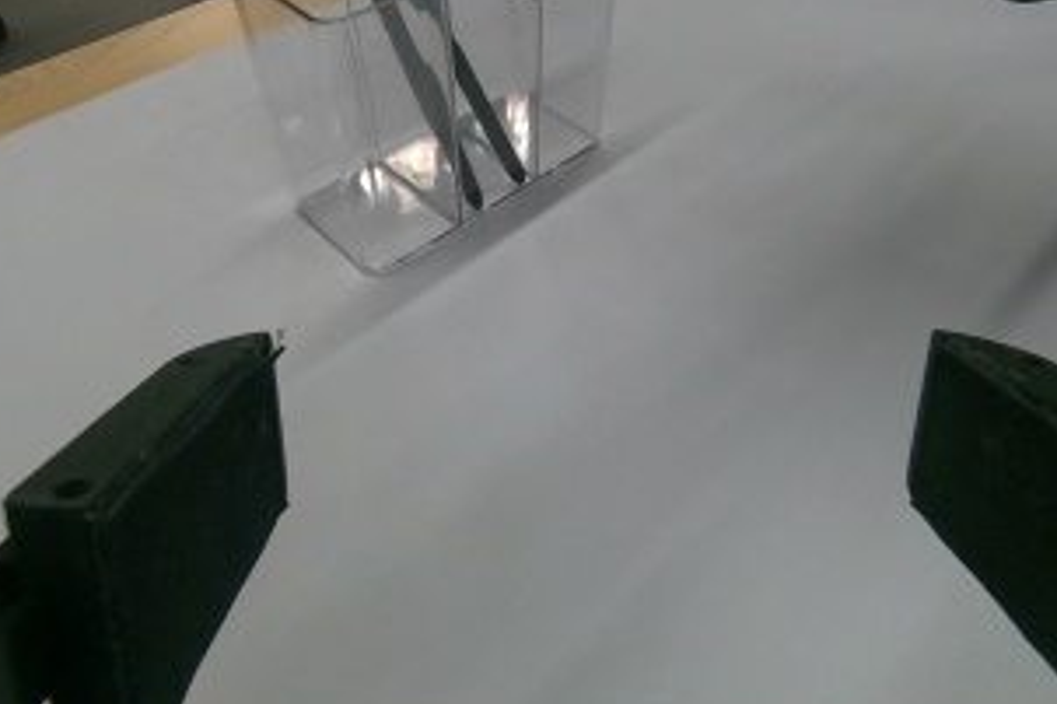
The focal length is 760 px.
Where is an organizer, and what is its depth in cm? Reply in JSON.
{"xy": [407, 64], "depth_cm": 23.6}
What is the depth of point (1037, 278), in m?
0.285
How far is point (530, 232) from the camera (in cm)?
30.3
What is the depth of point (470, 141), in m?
0.277
